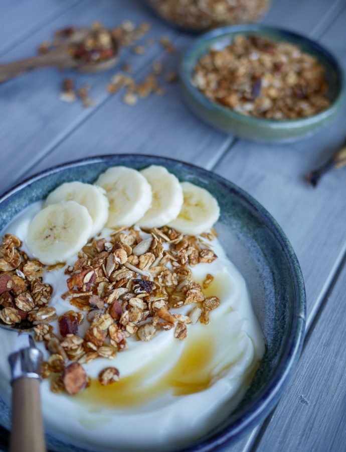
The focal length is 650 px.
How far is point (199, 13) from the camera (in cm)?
50.3
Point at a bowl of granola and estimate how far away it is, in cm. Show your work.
Position in the image: (261, 82)
Opposite edges: (180, 70), (344, 96)
Size in pixels = √((344 − 180)² + (96 − 70)²) = 166 px
Actual size ≈ 11.9 cm
Distance = focal length × actual size ÷ size in pixels = 650 × 11.9 ÷ 166 = 46.6 cm
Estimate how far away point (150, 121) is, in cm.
47.0
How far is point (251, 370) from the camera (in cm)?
33.8
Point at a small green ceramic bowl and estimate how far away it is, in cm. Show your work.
Position in the image: (253, 122)
Opposite edges: (181, 77), (343, 100)
Size in pixels = √((343 − 181)² + (100 − 77)²) = 164 px
Actual size ≈ 11.2 cm
Distance = focal length × actual size ÷ size in pixels = 650 × 11.2 ÷ 164 = 44.4 cm
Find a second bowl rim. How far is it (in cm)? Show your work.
Position in the image: (251, 118)
Opposite edges: (180, 60), (344, 94)
Size in pixels = √((344 − 180)² + (94 − 60)²) = 167 px
Actual size ≈ 11.6 cm
Distance = focal length × actual size ÷ size in pixels = 650 × 11.6 ÷ 167 = 45.1 cm
